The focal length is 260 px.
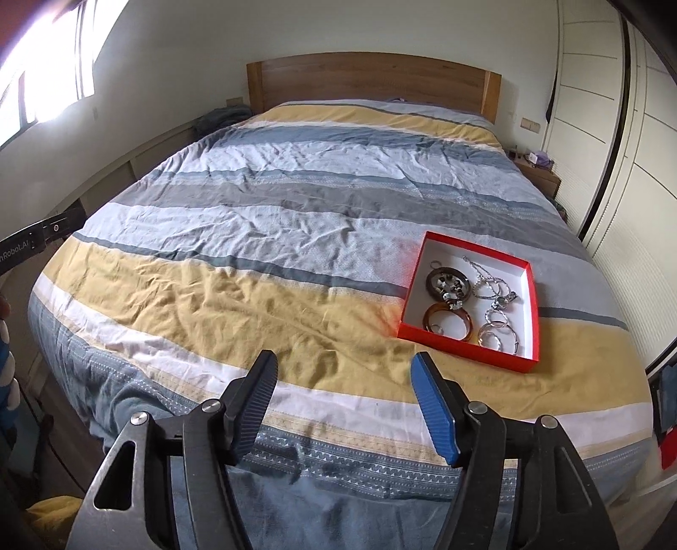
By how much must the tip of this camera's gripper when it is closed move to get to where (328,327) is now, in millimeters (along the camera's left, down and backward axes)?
(22, 16, -218)

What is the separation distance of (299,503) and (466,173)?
97.1cm

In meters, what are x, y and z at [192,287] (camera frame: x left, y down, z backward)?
(0.258, -0.001, -0.390)

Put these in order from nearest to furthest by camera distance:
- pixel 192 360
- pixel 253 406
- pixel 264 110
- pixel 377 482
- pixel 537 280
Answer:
pixel 253 406
pixel 377 482
pixel 192 360
pixel 537 280
pixel 264 110

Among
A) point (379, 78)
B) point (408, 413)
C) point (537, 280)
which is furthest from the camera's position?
point (379, 78)

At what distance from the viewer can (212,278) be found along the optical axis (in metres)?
0.401

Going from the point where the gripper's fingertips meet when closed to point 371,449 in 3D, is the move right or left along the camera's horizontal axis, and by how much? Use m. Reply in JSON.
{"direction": "right", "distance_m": 0.026}

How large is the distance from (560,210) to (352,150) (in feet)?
4.687

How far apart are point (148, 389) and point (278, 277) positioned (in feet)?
0.862

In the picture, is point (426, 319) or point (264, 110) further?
point (264, 110)

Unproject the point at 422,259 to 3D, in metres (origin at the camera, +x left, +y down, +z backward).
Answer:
(-0.134, -0.050, -0.436)

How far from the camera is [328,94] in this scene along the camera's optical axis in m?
1.491

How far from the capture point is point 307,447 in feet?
0.759

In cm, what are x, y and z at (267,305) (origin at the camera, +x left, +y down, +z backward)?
(11.3, 2.5, -37.0)

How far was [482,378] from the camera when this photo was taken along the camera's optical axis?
28.7 centimetres

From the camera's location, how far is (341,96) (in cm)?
148.6

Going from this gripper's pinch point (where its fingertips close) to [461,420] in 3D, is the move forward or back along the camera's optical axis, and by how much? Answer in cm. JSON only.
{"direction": "back", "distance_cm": 6.1}

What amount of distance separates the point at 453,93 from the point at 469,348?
6.017 ft

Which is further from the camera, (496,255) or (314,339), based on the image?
(496,255)

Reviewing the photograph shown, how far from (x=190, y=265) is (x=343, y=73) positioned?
174.7 cm

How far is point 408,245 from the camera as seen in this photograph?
0.467 m

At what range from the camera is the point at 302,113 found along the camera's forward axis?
50.70 inches

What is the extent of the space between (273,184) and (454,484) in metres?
0.742

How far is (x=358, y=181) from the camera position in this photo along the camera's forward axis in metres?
0.675

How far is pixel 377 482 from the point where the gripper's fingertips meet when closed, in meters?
0.182

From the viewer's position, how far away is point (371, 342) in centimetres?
32.5

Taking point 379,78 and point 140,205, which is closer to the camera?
point 140,205
